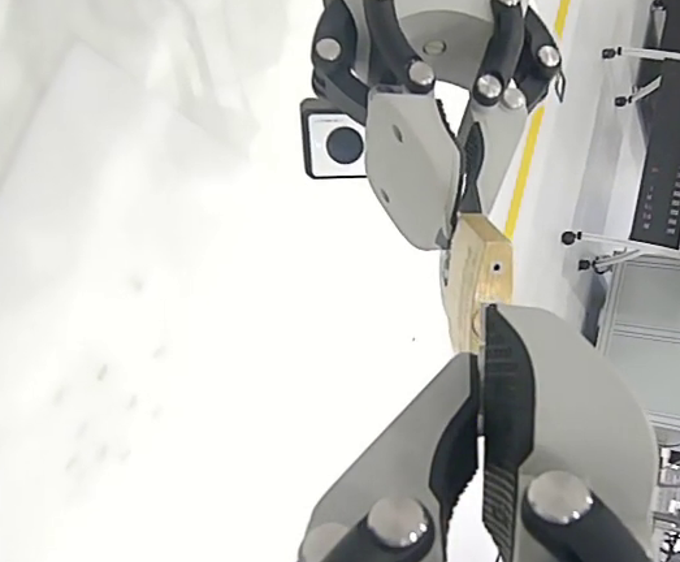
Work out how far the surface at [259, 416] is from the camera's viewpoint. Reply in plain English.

The surface at [259, 416] sits about 42.0 cm away.

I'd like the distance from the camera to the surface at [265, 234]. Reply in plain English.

Approximately 41.9 cm.

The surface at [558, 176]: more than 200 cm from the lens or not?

Yes.

